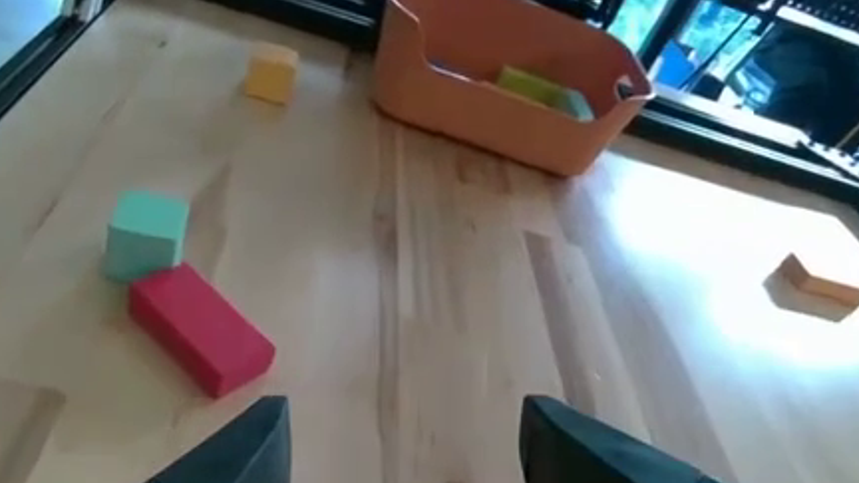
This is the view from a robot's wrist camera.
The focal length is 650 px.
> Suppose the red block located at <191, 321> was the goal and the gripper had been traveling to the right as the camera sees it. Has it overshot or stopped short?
Overshot.
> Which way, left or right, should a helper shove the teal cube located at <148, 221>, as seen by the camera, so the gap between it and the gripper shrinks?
Right.
